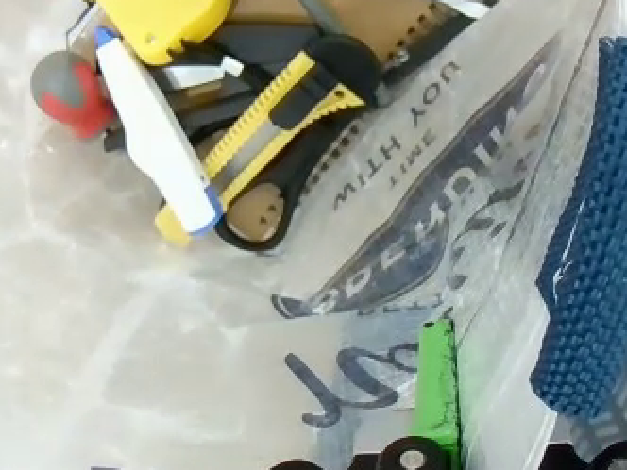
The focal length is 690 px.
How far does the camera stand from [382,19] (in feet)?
0.547

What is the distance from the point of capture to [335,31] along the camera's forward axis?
0.167 meters

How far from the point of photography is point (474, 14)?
6.38 inches

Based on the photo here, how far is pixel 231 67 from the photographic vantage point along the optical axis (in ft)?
0.572

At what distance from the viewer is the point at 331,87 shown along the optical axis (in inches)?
6.47
